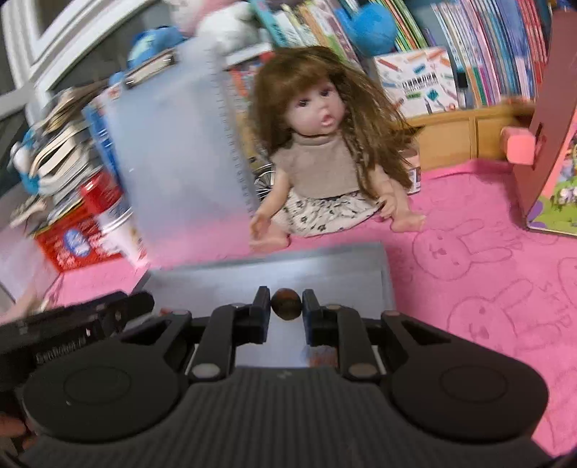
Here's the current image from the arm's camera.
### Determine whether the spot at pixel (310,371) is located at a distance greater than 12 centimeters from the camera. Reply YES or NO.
NO

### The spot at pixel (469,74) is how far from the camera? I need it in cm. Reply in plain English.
The distance from the camera to the spot at pixel (469,74) is 28.1 centimeters.

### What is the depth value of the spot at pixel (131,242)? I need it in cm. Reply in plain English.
Relative to the camera, the spot at pixel (131,242) sits at a depth of 39.9 centimeters.

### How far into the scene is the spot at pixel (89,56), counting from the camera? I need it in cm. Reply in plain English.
Seen from the camera, the spot at pixel (89,56) lies at a depth of 47.0 centimeters.

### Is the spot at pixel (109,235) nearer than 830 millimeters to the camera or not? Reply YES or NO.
YES

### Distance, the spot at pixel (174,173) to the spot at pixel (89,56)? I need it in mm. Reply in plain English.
The vector from the spot at pixel (174,173) to the spot at pixel (89,56) has a length of 556 millimeters.

